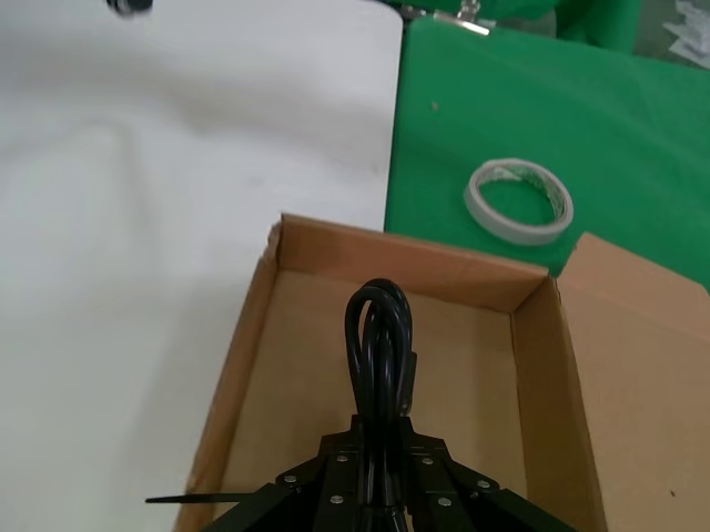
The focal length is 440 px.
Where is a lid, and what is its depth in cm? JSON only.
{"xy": [637, 316], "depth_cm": 29.3}
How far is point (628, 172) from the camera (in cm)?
44.1
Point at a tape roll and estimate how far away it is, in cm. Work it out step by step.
Location: (508, 229)
Edges: (471, 177), (568, 226)
Size in the image = √((568 − 471)² + (226 − 177)²) = 109 px
True size ≈ 9.0 cm
Distance = focal length × true size / size in the image = 440 × 9.0 / 109 = 36.3 cm
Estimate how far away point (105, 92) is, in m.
0.397
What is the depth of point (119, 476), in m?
0.224
